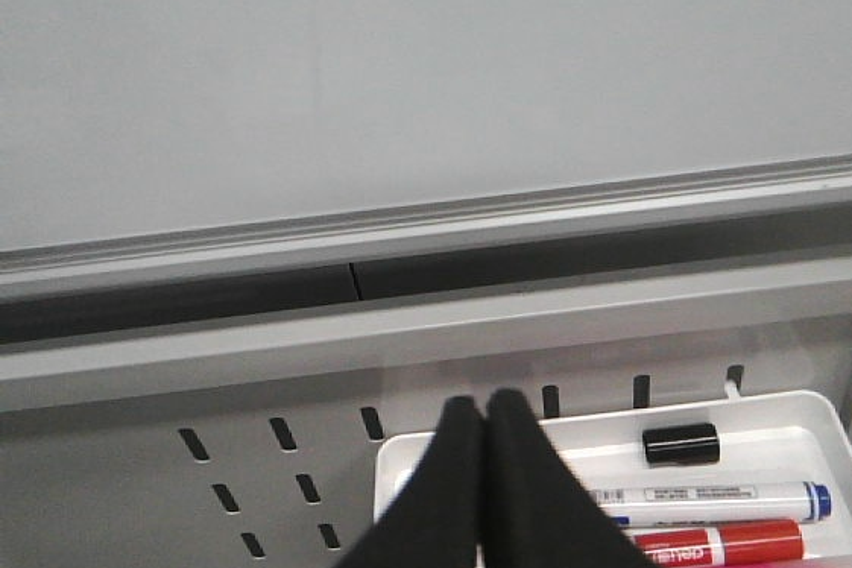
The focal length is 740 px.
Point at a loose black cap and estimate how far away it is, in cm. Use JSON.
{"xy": [679, 442], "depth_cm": 36.7}
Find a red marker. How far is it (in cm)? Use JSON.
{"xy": [722, 547], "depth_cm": 33.1}
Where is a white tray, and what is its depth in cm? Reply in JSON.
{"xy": [828, 433], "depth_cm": 37.0}
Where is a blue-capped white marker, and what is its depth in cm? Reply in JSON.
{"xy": [729, 501], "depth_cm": 34.9}
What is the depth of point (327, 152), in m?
0.300
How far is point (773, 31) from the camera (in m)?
0.277
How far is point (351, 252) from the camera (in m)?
0.318
